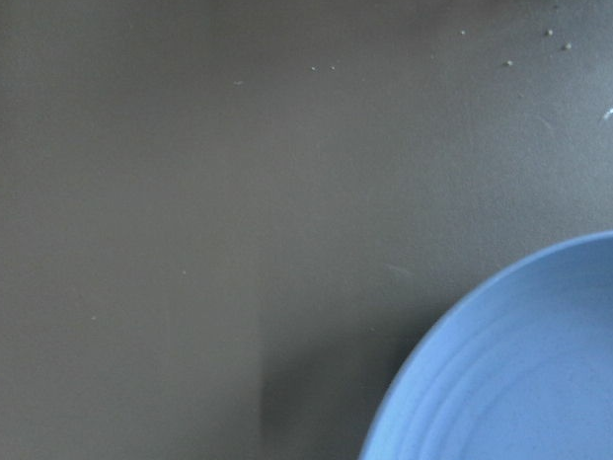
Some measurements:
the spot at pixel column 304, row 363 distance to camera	7.1 inches.
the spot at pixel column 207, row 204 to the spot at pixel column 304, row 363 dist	2.9 inches.
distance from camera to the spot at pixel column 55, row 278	6.8 inches.
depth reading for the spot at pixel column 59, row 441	6.6 inches.
